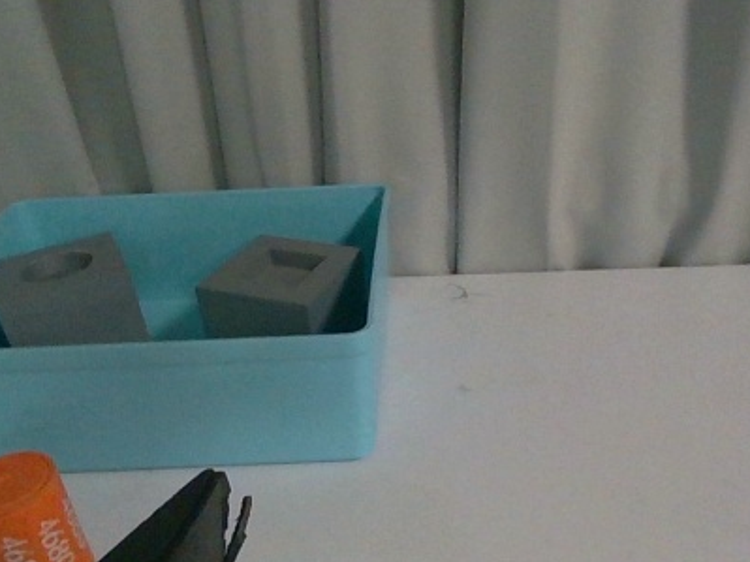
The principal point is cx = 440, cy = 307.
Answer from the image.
From the gripper camera's point of view, where exactly is the orange cylinder? Please answer with x, y, z in centimetres using the axes x right, y down, z forward.

(-20.3, 9.3, 35.2)

